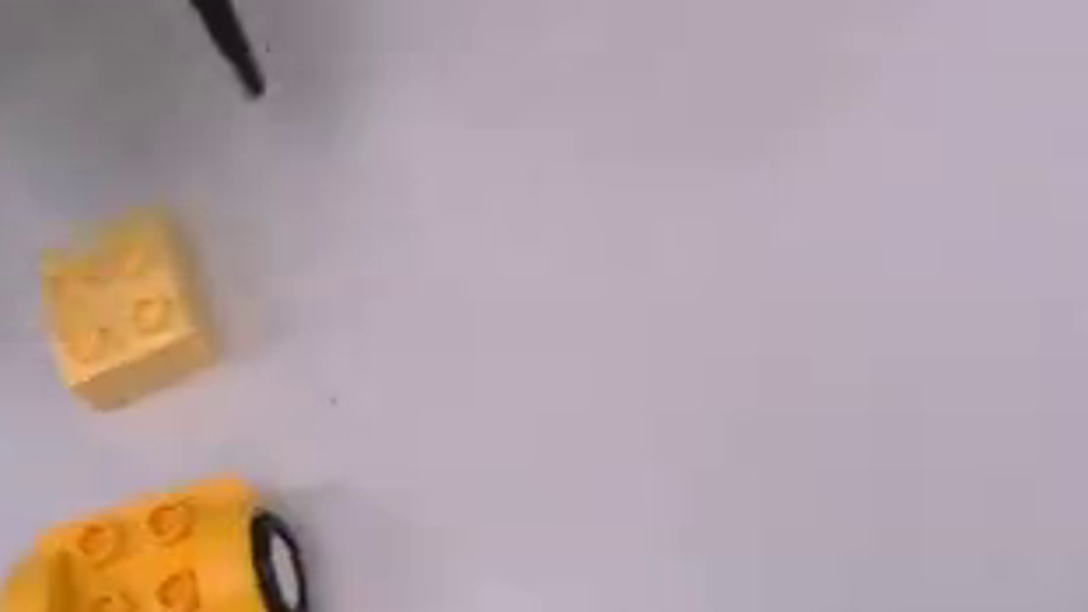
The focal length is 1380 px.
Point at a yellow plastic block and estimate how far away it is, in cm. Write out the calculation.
Pixel: (131, 330)
Edge pixels: (94, 236), (155, 389)
Apparent size = √((155 − 94)² + (389 − 236)²) = 165 px
Physical size ≈ 4.1 cm
Distance from the camera = focal length × physical size / apparent size = 1380 × 4.1 / 165 = 34.3 cm
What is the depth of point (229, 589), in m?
0.28
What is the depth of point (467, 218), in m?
0.35
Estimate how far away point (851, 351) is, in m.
0.33
